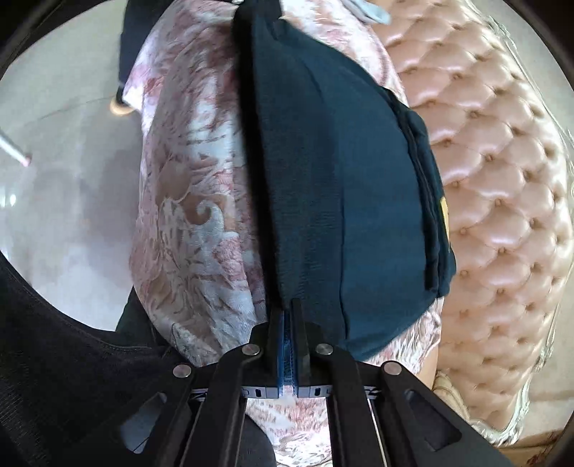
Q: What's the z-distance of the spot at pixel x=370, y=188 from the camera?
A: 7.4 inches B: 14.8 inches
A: A
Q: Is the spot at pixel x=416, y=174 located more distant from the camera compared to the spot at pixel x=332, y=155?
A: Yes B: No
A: A
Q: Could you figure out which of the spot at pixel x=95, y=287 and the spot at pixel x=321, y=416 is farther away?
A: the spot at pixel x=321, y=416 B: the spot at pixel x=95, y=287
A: B
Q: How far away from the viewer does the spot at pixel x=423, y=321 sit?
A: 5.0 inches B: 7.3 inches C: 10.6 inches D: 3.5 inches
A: C
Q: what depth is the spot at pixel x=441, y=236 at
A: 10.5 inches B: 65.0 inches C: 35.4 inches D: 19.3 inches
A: A
